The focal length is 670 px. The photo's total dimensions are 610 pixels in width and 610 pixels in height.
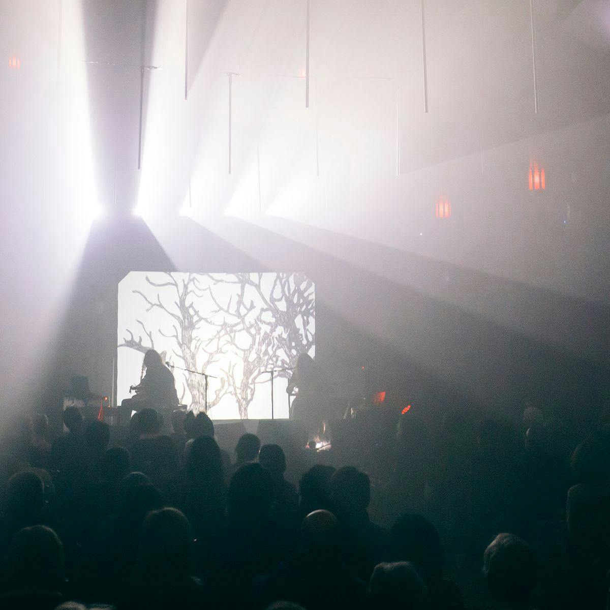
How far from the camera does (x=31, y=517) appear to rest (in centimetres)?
265

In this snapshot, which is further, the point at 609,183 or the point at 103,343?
the point at 103,343

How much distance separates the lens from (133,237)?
10375 millimetres

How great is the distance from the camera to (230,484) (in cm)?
266

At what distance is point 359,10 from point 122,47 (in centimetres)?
252

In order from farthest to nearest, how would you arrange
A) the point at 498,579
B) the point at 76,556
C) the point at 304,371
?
the point at 304,371 > the point at 76,556 > the point at 498,579

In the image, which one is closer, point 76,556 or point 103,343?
point 76,556

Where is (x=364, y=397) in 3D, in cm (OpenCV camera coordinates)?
(86, 133, 966)

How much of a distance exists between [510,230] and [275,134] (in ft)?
12.4

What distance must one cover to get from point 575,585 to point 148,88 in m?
6.91

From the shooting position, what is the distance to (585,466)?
9.44 ft

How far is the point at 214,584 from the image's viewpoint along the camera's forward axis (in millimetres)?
2277

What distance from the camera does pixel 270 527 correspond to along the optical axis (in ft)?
8.51

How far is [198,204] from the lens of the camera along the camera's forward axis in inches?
450

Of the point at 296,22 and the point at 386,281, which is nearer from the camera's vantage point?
the point at 296,22

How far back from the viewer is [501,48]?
731cm

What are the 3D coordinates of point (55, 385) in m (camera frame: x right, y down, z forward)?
(-3.46, 1.12, 9.28)

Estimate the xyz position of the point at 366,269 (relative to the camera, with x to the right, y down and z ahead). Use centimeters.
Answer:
(102, -60, 1112)

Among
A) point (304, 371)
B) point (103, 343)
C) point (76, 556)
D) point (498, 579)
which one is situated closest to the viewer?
point (498, 579)

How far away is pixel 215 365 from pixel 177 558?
9.31 m

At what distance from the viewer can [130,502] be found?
8.52 ft

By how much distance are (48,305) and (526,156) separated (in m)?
6.87

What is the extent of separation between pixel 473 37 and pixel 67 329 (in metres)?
6.84
